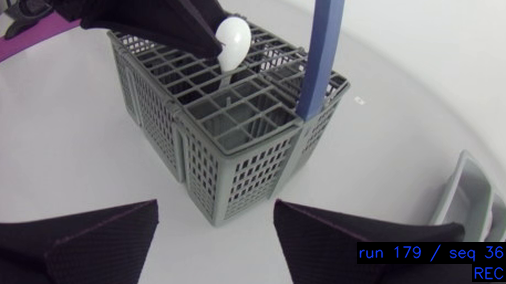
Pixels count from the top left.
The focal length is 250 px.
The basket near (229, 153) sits 144 millimeters from the camera.
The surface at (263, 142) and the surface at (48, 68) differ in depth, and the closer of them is the surface at (263, 142).
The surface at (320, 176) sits 294 millimeters from the camera.
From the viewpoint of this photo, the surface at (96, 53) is 402 millimeters away.
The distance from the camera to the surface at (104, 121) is 293 millimeters.
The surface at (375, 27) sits 572 millimeters from the camera.
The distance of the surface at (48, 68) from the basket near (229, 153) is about 464 millimeters.
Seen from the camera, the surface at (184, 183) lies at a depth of 256 millimeters.
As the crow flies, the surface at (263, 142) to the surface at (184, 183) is 135 millimeters.
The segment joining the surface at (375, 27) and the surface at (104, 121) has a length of 661 millimeters.
